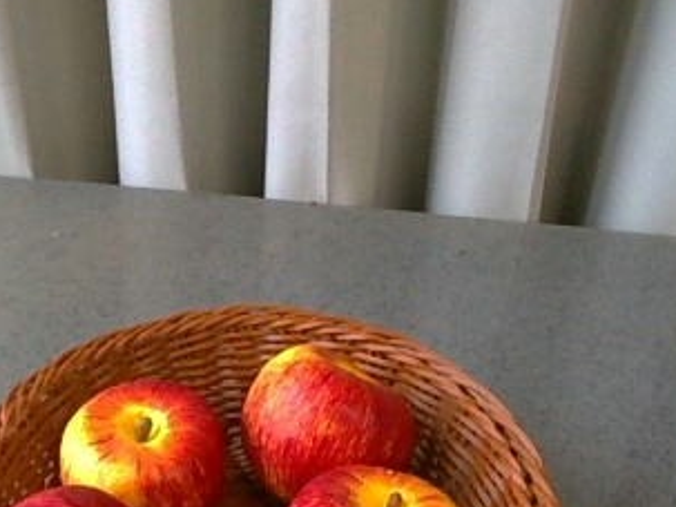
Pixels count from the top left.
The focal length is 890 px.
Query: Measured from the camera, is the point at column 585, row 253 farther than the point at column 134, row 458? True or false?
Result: true
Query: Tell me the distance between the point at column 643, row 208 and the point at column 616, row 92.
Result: Straight line: 3.6in.
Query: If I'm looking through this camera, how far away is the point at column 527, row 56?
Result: About 25.2in.
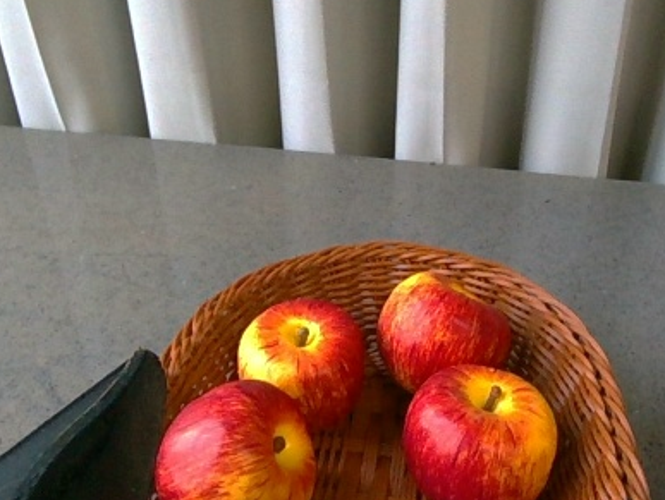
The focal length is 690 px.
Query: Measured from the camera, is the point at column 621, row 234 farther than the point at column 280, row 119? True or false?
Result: false
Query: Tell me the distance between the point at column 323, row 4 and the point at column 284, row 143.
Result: Straight line: 6.7in.
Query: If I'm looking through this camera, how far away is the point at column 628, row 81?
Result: About 24.9in.
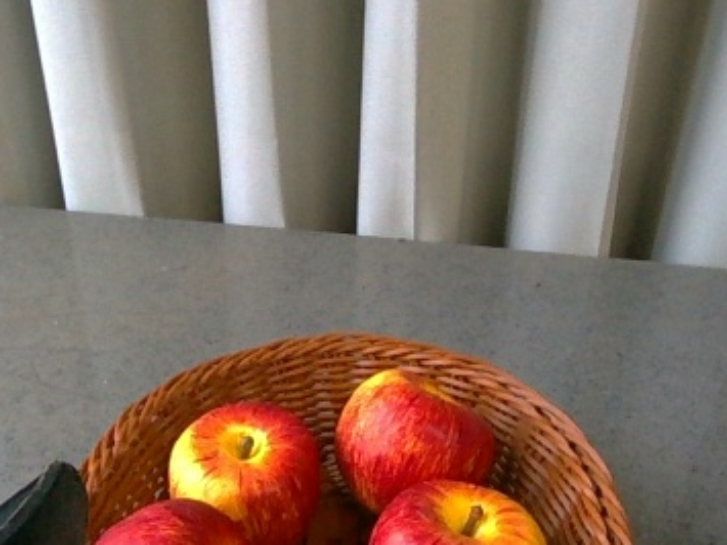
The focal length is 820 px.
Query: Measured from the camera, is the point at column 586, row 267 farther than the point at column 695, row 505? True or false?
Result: true
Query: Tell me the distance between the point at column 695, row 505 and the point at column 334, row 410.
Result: Straight line: 8.0in.
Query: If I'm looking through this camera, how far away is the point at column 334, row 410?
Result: About 17.7in.
